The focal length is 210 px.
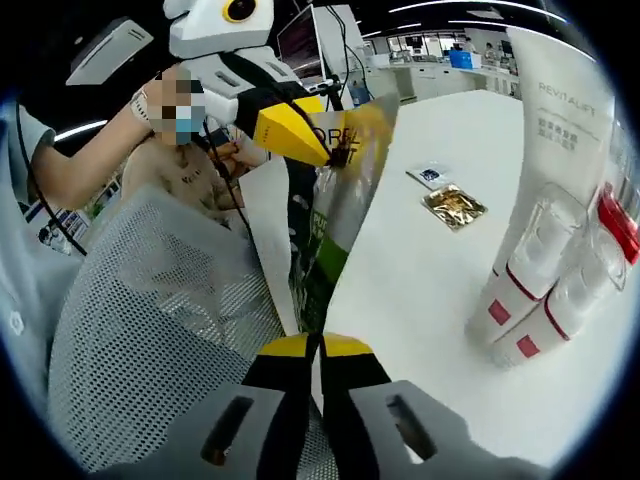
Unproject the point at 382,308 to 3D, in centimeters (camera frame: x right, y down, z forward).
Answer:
(5.3, 5.6, 16.1)

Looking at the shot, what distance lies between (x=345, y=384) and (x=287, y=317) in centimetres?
12.7

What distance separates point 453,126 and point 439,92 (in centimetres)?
243.9

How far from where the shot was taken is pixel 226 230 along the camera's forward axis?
0.871 ft

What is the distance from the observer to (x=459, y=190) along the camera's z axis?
217mm

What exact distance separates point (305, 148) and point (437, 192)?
196mm

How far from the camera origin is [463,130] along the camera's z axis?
0.322 meters

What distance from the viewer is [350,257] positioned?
208 mm

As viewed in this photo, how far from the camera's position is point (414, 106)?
1.613 feet

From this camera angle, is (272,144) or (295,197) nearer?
(272,144)

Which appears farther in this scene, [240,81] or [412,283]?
[412,283]

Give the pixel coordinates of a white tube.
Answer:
[545,170]

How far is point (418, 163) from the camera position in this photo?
0.282 m

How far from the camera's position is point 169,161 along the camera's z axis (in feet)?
1.509

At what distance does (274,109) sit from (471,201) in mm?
232

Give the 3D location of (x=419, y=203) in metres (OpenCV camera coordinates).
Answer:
(0.120, -0.043, 0.226)

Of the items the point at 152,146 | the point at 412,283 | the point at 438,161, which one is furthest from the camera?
the point at 152,146

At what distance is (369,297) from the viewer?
171 millimetres
